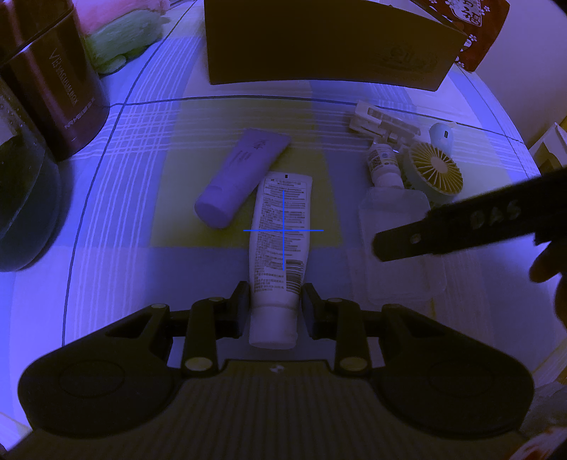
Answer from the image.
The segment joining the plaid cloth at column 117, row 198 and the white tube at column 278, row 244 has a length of 15 cm.
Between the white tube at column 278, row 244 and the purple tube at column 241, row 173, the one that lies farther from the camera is the purple tube.
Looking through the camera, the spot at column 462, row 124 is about 30 cm away.
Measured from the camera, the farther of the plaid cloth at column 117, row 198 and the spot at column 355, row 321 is the plaid cloth at column 117, row 198.
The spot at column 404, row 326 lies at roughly 8 cm from the camera.
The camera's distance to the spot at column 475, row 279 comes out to 19 cm.
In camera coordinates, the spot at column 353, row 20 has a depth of 21 cm.
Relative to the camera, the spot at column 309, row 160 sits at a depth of 23 cm.
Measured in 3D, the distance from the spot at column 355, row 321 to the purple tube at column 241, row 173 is 14 cm.
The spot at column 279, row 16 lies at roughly 20 cm from the camera.
